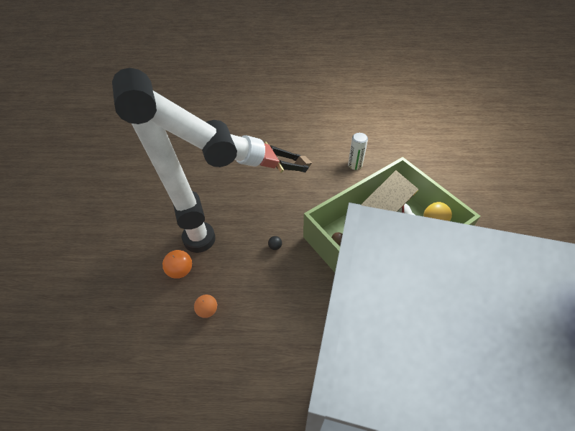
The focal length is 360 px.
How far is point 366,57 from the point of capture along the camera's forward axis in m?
1.785

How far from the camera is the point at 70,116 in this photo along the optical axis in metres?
1.531

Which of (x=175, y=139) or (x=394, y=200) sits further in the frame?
(x=175, y=139)

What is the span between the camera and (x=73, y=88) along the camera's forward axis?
1657 mm

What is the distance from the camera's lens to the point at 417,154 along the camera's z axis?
1.351 metres

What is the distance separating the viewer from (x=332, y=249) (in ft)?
3.234

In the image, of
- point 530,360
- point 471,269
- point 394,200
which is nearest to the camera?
point 530,360

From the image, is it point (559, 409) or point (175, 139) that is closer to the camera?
point (559, 409)

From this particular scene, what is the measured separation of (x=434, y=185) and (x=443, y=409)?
941mm

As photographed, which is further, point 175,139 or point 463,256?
point 175,139

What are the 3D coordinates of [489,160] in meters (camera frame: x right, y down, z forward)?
(0.745, -0.202, 1.323)

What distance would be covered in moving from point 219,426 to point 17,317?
2.097 feet

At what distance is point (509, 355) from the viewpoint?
270 mm

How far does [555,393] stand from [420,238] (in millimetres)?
148

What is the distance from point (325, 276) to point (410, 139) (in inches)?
27.56

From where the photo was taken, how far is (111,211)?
3.953 ft

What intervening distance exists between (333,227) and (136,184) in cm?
70.9

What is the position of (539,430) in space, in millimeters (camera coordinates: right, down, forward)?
(168, 144, 240)

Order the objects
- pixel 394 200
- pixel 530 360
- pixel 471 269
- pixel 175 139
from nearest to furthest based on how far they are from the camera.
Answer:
1. pixel 530 360
2. pixel 471 269
3. pixel 394 200
4. pixel 175 139

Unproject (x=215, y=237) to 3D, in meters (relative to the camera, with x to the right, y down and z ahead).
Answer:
(-0.226, 0.069, 1.125)

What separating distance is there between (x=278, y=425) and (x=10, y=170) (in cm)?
130.3

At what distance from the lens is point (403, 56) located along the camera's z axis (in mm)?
1783

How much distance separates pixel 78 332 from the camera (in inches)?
37.48
